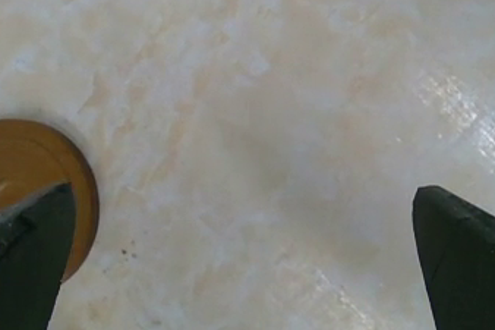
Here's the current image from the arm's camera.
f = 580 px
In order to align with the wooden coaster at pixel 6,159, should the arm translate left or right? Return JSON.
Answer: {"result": "left"}
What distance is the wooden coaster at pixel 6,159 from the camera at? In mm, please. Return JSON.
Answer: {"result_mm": 346}
